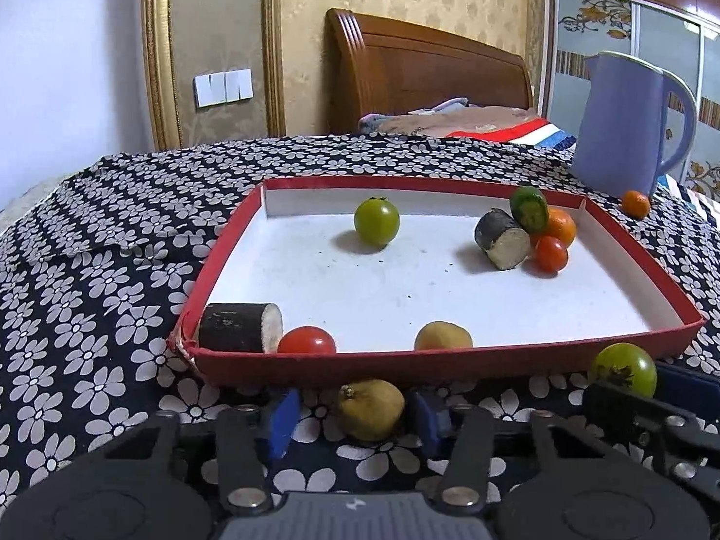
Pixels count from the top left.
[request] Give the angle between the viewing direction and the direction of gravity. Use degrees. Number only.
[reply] 57
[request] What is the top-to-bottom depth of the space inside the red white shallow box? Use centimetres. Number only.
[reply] 3.2
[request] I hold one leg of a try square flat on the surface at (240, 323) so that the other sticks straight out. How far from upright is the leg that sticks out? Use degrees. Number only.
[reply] 22
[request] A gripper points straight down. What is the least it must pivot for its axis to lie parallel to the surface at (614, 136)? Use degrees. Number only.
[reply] 9
